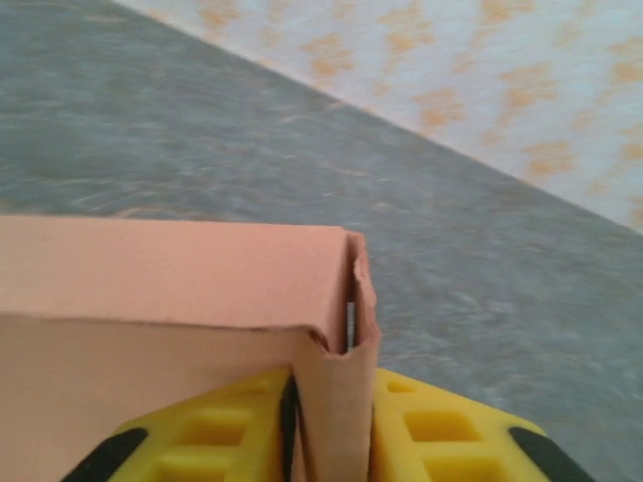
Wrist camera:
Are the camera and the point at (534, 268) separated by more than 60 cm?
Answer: No
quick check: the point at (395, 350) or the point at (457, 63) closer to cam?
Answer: The point at (395, 350)
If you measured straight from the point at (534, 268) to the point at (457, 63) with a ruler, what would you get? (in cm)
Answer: 23.0 cm
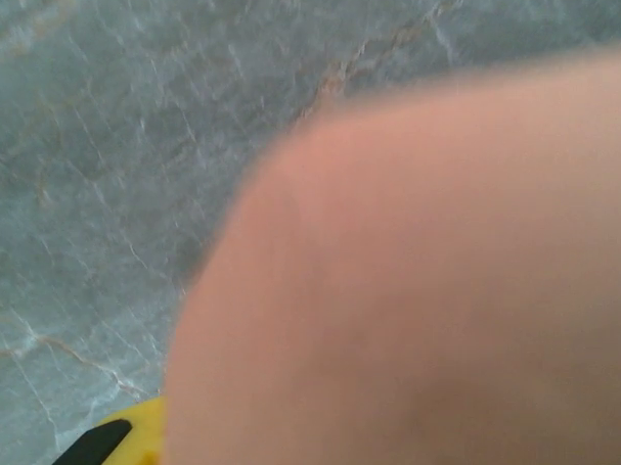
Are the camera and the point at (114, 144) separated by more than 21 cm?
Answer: No
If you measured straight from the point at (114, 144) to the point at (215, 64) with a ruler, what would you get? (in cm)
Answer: 5.3 cm
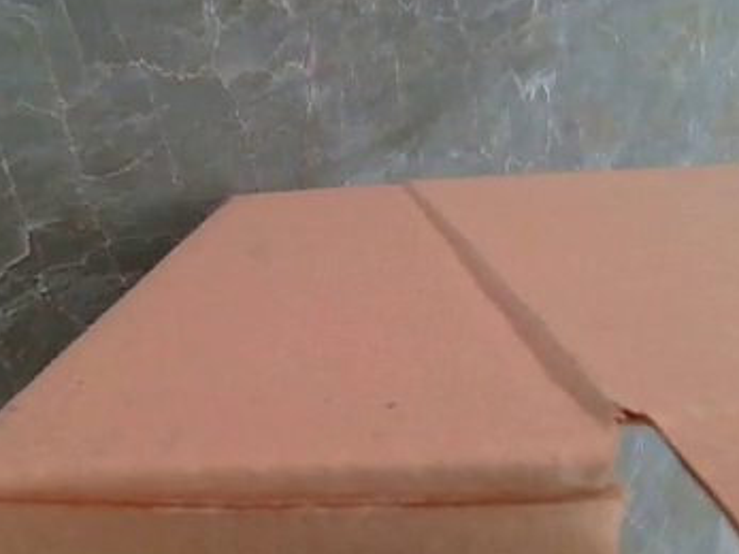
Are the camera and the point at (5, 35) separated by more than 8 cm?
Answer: Yes
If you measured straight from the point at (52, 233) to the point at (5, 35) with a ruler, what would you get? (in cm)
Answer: 3.6 cm
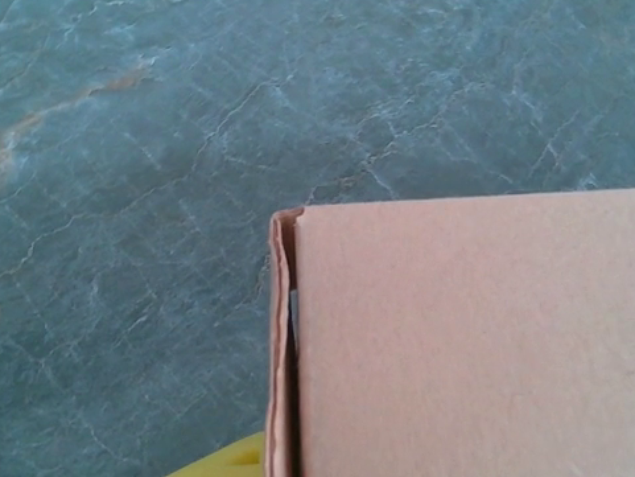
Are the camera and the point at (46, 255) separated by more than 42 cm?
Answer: No
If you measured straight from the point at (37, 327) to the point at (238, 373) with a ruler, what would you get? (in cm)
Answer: 6.9 cm
